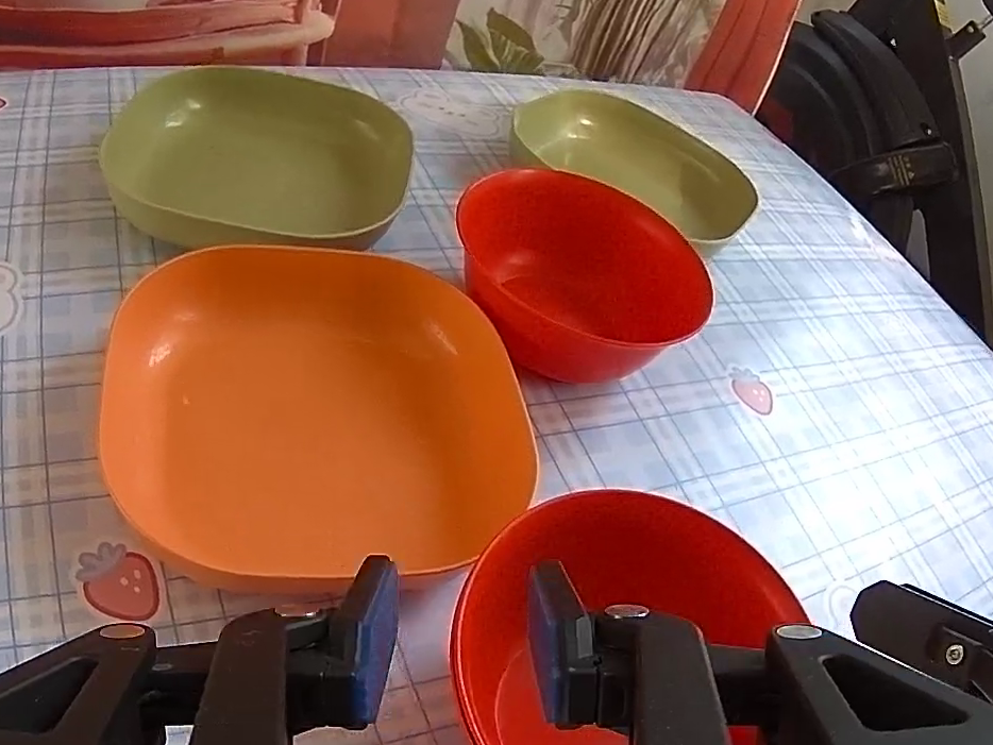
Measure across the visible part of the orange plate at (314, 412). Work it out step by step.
True span ~ 14.7 cm
Opposite edges: (98, 426), (532, 426)
Apparent span = 532 - 98 = 434 px
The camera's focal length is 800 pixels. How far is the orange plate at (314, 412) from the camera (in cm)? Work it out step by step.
Distance from the camera = focal length * true span / apparent span = 800 * 14.7 / 434 = 27.1 cm
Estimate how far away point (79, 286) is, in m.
0.31
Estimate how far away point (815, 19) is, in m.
0.84
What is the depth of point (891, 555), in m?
0.33
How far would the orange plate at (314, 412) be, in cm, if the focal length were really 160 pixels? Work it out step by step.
Distance from the camera = focal length * true span / apparent span = 160 * 14.7 / 434 = 5.4 cm
